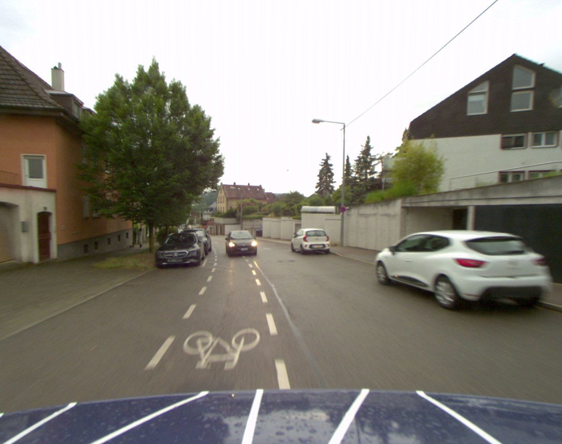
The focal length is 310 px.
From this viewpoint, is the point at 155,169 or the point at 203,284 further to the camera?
the point at 155,169

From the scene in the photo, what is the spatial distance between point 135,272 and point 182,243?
4199 mm

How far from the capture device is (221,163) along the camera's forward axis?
57.6 ft

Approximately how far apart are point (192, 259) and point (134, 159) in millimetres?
5142

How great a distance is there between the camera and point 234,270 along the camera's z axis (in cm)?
1235

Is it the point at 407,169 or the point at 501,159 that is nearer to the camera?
the point at 407,169

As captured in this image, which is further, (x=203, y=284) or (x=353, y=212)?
(x=353, y=212)

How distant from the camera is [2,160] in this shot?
41.5 ft

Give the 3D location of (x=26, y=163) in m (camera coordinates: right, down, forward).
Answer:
(-11.13, -2.57, 12.98)

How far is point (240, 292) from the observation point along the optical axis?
8134 millimetres

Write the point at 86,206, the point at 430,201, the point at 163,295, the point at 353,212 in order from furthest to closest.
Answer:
the point at 353,212
the point at 86,206
the point at 430,201
the point at 163,295

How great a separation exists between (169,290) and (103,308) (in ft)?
7.01

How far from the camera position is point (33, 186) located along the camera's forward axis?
13.1 m

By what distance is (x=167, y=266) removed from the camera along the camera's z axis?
1253 centimetres

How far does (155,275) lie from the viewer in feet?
37.9

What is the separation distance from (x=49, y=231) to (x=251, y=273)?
9237 millimetres

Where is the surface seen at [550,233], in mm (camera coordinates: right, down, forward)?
(6936, 309, 8595)

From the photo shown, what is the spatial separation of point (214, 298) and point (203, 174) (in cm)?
918

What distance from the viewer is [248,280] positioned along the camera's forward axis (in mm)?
10058

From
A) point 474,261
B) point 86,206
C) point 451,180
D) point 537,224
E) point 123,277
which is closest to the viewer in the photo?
point 474,261

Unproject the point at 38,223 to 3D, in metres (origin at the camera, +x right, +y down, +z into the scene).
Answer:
(-10.02, 0.07, 12.19)

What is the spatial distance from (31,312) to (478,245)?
29.3 feet

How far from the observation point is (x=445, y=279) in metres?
5.83
